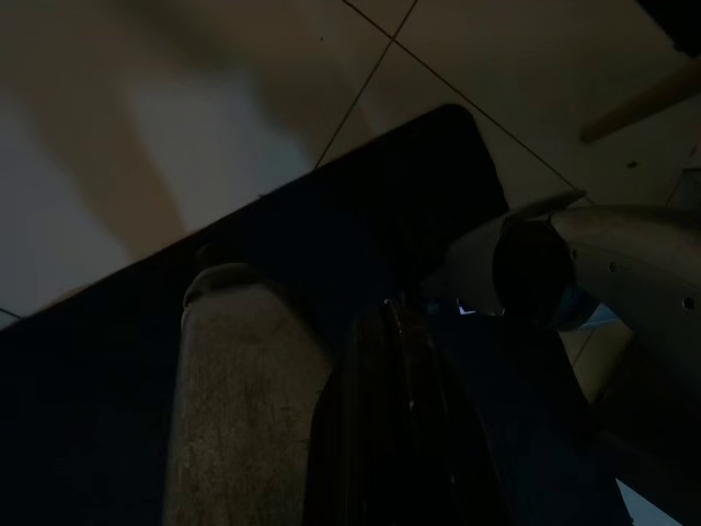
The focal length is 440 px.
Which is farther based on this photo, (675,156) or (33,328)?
(675,156)

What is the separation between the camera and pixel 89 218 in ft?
1.863

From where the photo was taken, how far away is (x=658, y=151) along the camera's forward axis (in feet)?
2.775

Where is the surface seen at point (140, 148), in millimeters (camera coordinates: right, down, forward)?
(-283, -152, 577)

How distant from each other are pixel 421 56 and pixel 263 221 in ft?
1.166

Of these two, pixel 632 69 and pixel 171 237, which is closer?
pixel 171 237

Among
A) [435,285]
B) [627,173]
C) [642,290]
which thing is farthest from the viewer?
[627,173]

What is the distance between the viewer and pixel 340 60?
2.109 feet

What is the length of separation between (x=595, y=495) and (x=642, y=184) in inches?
24.59

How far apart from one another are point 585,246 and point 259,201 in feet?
1.478

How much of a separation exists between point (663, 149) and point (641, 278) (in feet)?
2.644

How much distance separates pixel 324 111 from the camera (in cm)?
63.8

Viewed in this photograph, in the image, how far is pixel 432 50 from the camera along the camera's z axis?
684 mm

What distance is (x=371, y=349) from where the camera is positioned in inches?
3.25

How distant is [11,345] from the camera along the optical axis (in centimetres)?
54.8

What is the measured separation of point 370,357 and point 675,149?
40.48 inches

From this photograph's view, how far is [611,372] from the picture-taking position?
2.818 feet

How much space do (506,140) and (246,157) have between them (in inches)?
16.87

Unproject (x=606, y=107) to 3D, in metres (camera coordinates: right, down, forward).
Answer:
(0.472, -0.289, 0.811)

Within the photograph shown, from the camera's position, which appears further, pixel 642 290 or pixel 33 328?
pixel 33 328

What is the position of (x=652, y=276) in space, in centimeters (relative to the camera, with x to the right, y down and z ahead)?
(15.1, 0.7, 21.9)

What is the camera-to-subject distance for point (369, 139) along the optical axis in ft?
2.158

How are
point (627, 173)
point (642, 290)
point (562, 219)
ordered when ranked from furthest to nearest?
point (627, 173), point (562, 219), point (642, 290)
